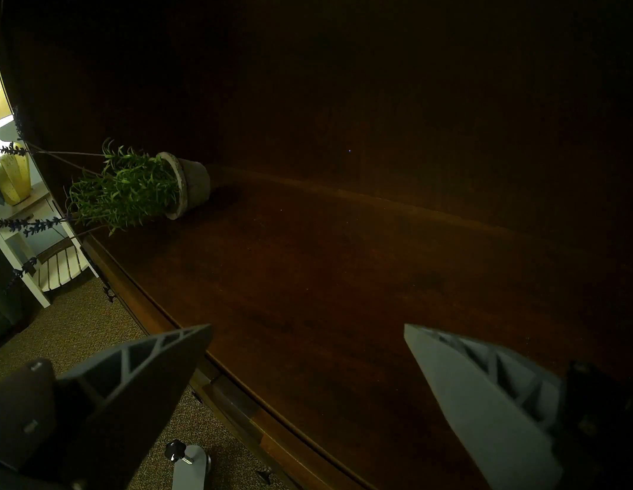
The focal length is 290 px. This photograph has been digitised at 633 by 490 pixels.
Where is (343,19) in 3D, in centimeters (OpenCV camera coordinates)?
(3.1, -24.6, 28.8)

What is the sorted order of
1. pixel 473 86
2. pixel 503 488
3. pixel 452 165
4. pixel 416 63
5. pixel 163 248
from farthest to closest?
pixel 163 248 > pixel 452 165 > pixel 416 63 > pixel 473 86 > pixel 503 488

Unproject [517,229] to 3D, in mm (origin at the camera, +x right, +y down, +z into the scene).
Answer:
(214, -17, 290)

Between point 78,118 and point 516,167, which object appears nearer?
point 516,167

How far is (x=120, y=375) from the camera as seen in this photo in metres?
0.07

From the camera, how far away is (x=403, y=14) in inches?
9.87

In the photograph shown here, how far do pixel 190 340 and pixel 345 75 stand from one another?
337mm

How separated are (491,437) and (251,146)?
20.22 inches

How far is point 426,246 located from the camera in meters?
0.30

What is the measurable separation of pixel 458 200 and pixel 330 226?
0.15 metres

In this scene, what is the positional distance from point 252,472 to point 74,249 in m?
1.99

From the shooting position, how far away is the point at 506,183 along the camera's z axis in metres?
0.28

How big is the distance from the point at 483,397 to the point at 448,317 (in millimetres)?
170

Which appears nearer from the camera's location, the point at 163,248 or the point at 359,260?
the point at 359,260

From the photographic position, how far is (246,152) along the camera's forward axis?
1.689 ft

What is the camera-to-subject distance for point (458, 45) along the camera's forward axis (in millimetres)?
238

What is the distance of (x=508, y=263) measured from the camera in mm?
259

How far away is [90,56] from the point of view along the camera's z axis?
38.9 cm

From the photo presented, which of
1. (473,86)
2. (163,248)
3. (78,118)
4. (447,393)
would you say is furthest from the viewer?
(78,118)

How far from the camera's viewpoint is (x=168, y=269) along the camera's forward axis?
0.33m

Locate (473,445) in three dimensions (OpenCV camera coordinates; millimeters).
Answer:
(41, 52, 66)

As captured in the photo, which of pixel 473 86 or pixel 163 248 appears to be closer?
pixel 473 86

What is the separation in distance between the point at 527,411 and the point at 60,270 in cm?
235.5
